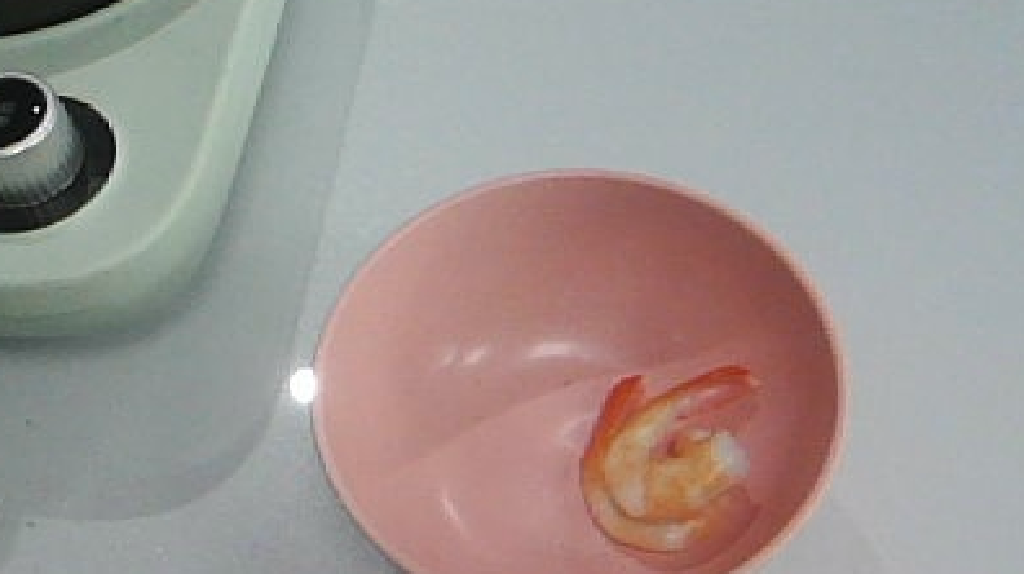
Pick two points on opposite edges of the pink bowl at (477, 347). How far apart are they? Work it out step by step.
Real span ≈ 13.1 cm
Opposite edges: (316, 399), (841, 399)
Span in pixels = 841 − 316 = 525 px
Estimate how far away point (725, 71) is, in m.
0.453
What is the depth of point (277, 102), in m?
0.453
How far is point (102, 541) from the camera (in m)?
0.370
